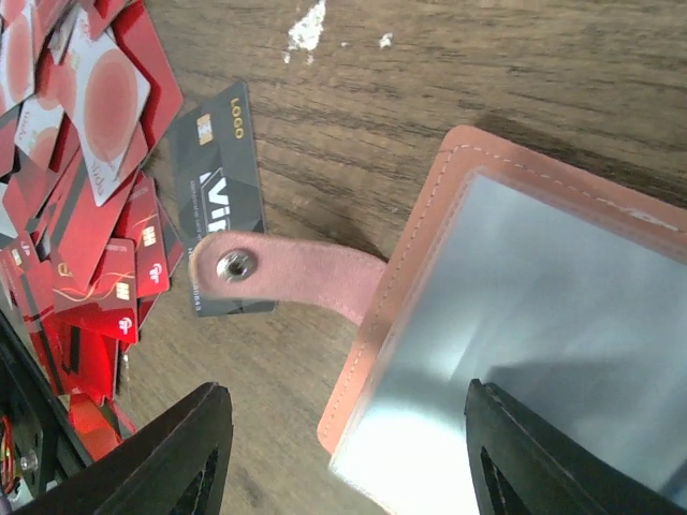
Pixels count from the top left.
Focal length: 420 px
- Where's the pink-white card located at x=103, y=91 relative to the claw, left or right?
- Left!
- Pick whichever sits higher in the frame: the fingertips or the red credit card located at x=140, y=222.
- The red credit card located at x=140, y=222 is higher in the frame.
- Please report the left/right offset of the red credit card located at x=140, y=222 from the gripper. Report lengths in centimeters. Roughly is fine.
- 10 centimeters to the left to line up with the red credit card located at x=140, y=222.
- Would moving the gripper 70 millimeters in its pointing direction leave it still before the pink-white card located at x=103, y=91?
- yes
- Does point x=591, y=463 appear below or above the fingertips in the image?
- Point x=591, y=463 appears below the fingertips in the image.
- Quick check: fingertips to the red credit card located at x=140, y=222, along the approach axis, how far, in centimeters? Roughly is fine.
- 12 centimeters from the fingertips.
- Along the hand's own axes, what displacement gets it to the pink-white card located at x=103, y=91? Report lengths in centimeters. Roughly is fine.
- In the end effector's frame, the offset from the fingertips to the pink-white card located at x=103, y=91 is 13 centimeters to the left, 6 centimeters up and 15 centimeters forward.
